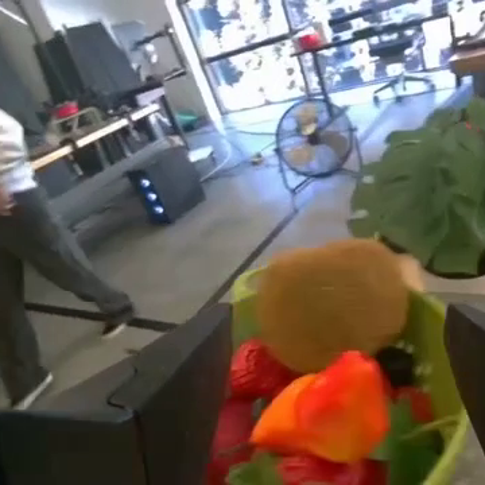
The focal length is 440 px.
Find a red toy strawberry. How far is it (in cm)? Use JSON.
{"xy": [260, 376], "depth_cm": 18.2}
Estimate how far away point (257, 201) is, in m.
3.379
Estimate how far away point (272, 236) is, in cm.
278.8
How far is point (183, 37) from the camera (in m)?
4.616
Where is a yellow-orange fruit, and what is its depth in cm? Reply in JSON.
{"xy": [333, 291], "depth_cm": 18.1}
